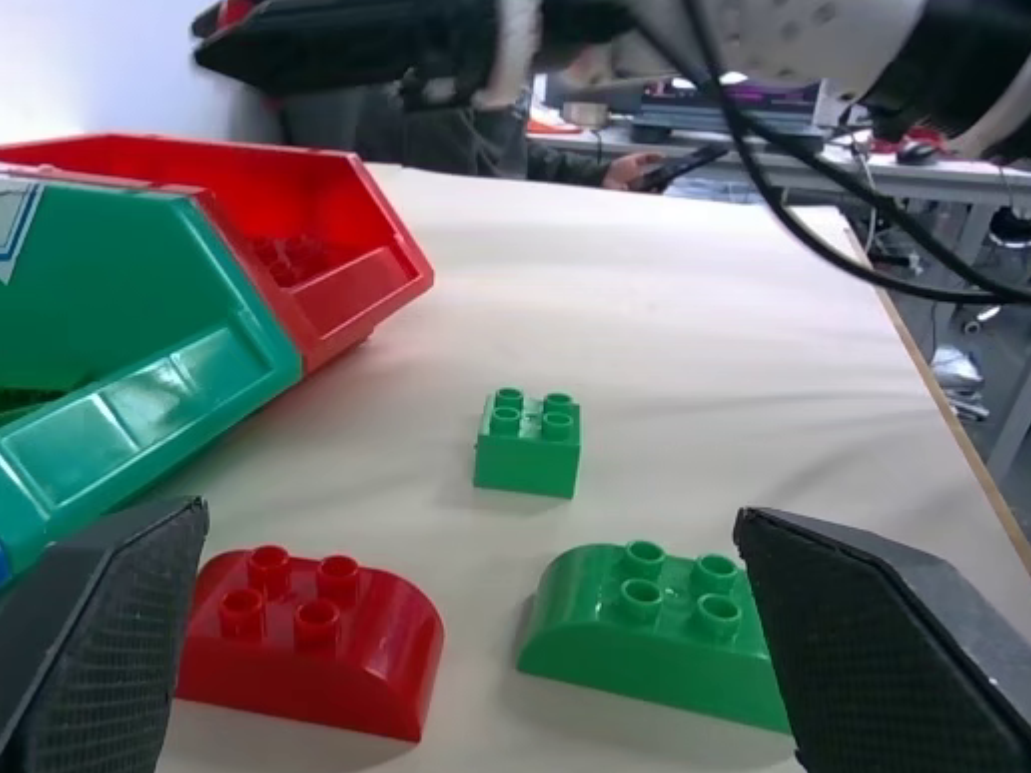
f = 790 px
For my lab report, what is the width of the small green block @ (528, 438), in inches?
About 1.2in across.

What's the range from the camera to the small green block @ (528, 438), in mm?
Looks like 242mm.

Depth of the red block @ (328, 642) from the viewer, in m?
Its depth is about 0.158m.

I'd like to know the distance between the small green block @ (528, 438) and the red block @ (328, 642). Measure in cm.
Looks like 10.9cm.

